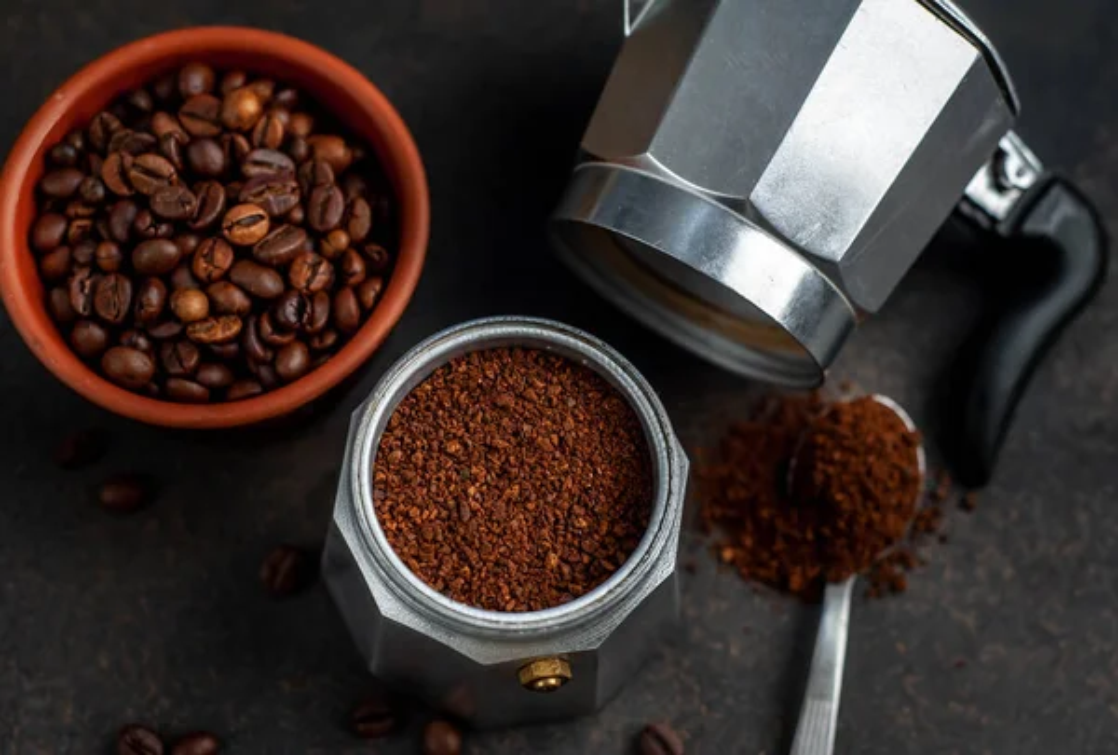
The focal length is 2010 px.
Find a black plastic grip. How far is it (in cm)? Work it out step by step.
Pixel: (1023, 315)
Edges: (960, 480), (1076, 192)
Span in pixels = sqrt((1076 - 960)^2 + (480 - 192)^2) = 310 px
Actual span: about 6.5 cm
Distance from the camera = focal length * actual span / span in pixels = 2010 * 6.5 / 310 = 42.1 cm
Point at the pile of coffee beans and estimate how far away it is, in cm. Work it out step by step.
Pixel: (209, 235)
Edges: (34, 247), (392, 224)
Span in pixels = sqrt((392 - 34)^2 + (247 - 224)^2) = 359 px
Actual span: about 6.9 cm
Distance from the camera = focal length * actual span / span in pixels = 2010 * 6.9 / 359 = 38.6 cm
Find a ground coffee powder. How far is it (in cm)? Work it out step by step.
Pixel: (515, 480)
Edges: (373, 476), (649, 483)
Span in pixels = sqrt((649 - 373)^2 + (483 - 476)^2) = 276 px
Actual span: about 5.2 cm
Distance from the camera = focal length * actual span / span in pixels = 2010 * 5.2 / 276 = 37.9 cm
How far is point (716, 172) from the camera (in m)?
0.383
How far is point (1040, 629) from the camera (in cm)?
43.2
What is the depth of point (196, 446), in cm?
42.8
